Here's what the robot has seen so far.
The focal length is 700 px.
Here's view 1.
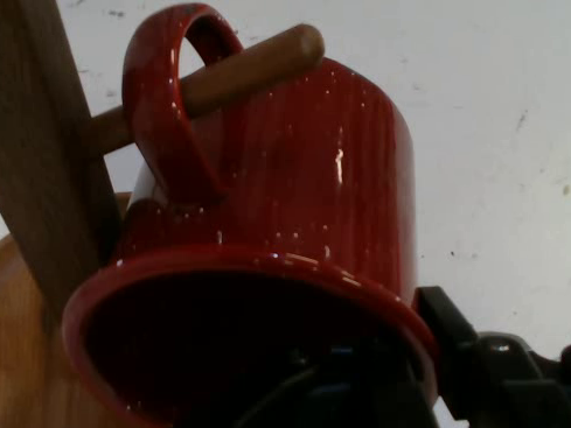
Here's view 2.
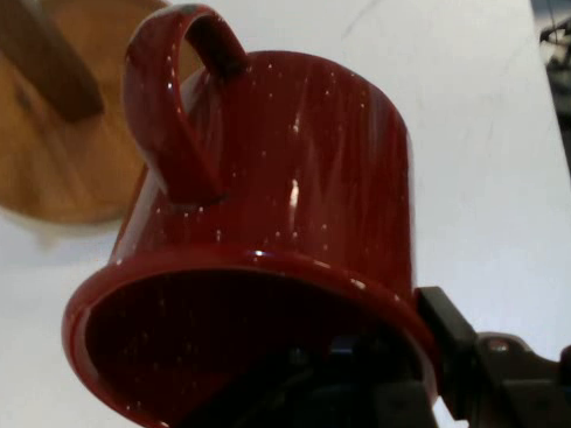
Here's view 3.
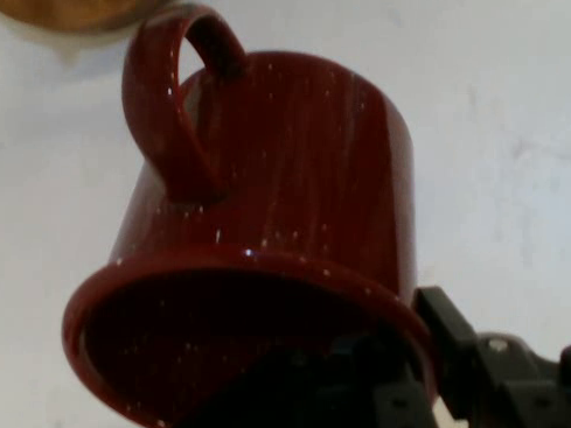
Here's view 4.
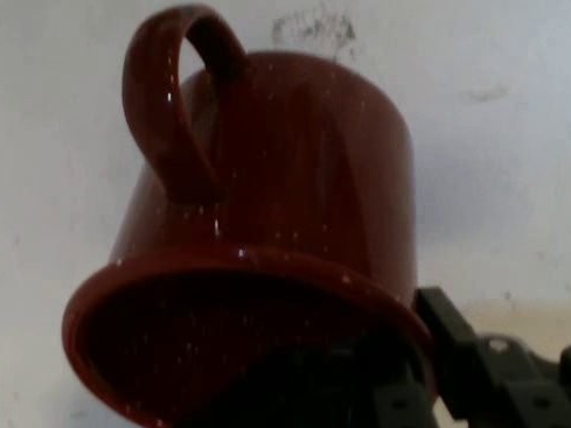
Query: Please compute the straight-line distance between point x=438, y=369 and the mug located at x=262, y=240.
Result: Approx. 5.0 centimetres.
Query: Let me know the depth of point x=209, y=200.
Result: Approx. 14.2 centimetres.
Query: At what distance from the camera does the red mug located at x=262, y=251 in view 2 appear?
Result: Approx. 13.3 centimetres.
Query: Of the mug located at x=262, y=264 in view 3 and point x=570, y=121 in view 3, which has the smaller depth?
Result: The mug located at x=262, y=264 in view 3.
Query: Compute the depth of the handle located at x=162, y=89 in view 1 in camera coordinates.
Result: Approx. 12.9 centimetres.
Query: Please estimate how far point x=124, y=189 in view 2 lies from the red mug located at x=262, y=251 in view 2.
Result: Approx. 24.5 centimetres.
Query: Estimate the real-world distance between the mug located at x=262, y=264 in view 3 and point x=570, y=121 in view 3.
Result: Approx. 22.5 centimetres.
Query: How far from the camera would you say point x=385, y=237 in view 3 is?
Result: Approx. 15.5 centimetres.
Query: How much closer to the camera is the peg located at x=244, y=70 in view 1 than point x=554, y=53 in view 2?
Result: 69.6 centimetres.
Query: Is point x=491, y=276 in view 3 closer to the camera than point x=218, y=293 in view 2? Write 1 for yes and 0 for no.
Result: 0
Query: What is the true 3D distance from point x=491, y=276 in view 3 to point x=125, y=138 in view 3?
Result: Approx. 18.8 centimetres.
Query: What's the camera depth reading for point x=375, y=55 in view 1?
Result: Approx. 37.9 centimetres.
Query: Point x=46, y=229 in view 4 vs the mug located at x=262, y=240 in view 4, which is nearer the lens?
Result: The mug located at x=262, y=240 in view 4.
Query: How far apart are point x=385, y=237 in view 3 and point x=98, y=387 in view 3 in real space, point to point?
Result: Approx. 8.2 centimetres.
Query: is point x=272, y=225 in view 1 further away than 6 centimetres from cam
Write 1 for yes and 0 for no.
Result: 1
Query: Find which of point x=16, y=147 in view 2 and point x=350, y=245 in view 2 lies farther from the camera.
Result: Point x=16, y=147 in view 2.
